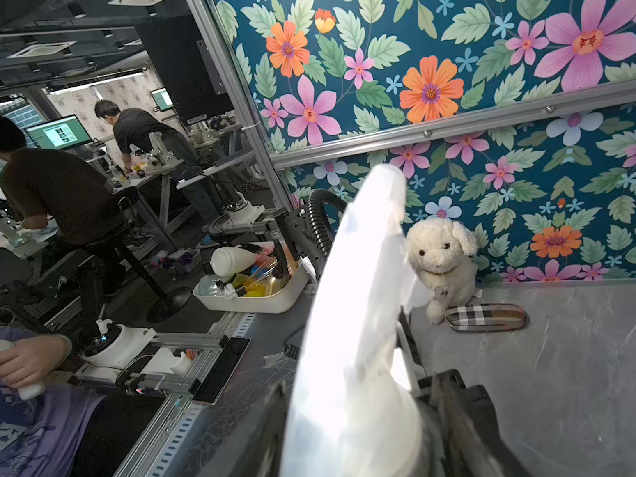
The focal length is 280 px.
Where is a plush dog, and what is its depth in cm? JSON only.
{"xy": [441, 243], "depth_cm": 57.7}
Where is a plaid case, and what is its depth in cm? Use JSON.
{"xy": [485, 317], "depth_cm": 60.5}
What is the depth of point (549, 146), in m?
0.54
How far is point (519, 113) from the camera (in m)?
0.50
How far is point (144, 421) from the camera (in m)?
0.68
